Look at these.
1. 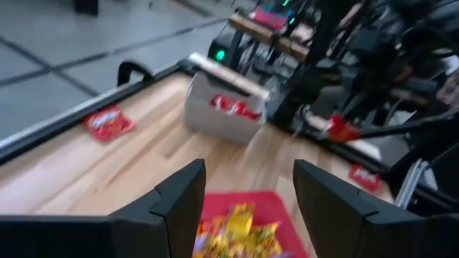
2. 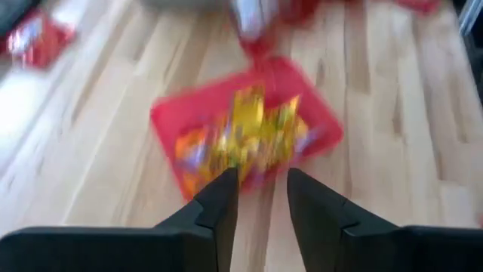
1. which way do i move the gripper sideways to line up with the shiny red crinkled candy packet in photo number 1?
Left.
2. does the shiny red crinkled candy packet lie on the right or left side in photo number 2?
Left.
